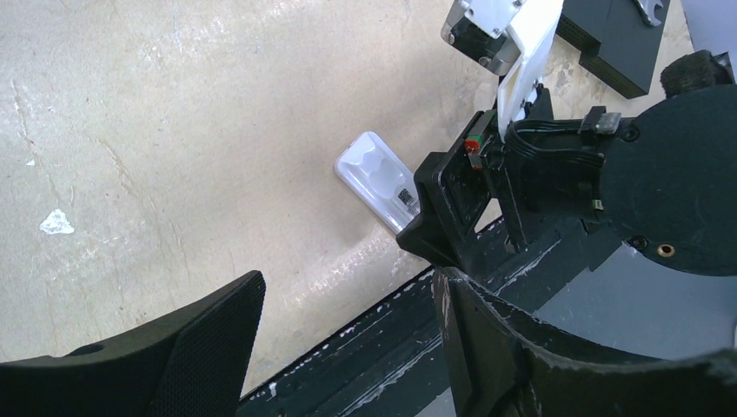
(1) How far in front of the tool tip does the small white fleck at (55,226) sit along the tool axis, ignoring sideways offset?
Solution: 7.7 cm
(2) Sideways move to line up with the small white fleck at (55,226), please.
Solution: 20.5 cm to the left
